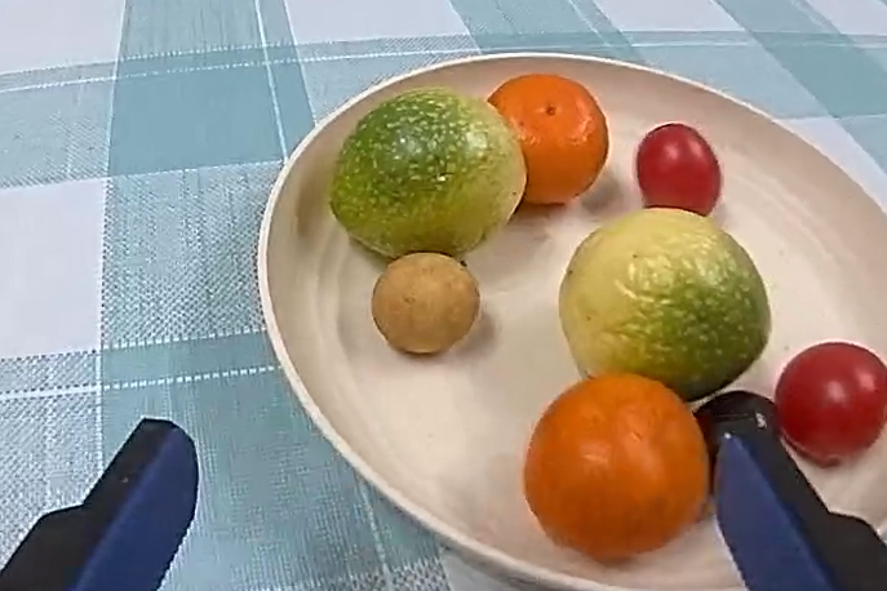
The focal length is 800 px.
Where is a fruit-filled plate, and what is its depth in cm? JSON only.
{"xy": [437, 431], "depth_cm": 18.8}
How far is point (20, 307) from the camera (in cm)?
20.2
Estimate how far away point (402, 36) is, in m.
0.334
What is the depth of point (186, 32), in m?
0.318
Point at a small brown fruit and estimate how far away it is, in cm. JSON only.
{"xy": [422, 302], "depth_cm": 19.1}
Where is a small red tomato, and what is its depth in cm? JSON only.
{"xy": [832, 390], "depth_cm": 17.7}
